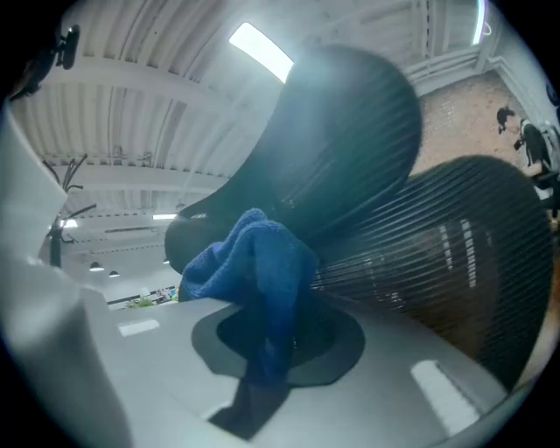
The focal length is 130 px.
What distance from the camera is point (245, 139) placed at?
2040 mm

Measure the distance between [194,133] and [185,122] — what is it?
0.792ft

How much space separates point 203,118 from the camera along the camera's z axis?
136.7cm

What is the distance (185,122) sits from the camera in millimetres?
1275

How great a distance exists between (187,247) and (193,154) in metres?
2.453

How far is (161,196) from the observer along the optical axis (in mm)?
2366

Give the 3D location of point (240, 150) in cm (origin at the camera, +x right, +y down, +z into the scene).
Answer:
(-78.1, -135.1, 225.7)

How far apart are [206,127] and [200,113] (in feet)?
0.830

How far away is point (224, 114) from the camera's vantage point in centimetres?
124.7

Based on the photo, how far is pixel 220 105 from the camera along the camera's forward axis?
112.3 cm

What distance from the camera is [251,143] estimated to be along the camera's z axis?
218.3cm

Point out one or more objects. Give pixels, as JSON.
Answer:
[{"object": "blue cloth", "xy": [258, 276]}]

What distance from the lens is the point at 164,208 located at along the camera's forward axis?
281.3cm

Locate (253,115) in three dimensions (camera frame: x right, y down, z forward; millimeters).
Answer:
(-408, -1550, 1576)
